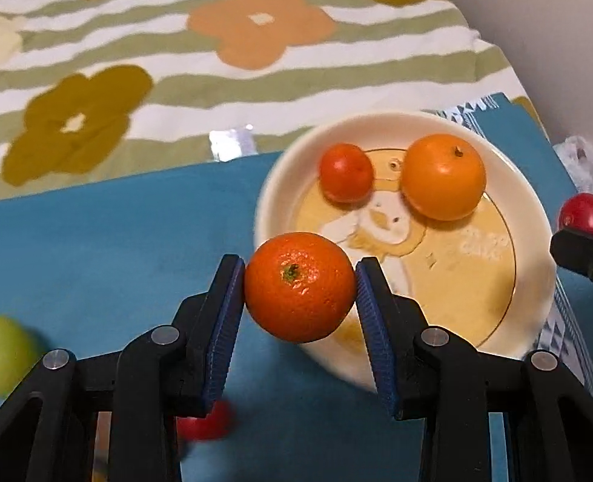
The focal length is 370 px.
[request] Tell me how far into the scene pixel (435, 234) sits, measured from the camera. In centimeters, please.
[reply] Around 24.6 centimetres.
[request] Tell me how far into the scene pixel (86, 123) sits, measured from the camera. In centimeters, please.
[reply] Around 50.7 centimetres.
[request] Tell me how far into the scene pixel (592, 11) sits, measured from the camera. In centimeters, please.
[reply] Around 47.6 centimetres.
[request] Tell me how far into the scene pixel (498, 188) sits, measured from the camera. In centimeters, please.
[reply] Around 25.0 centimetres.
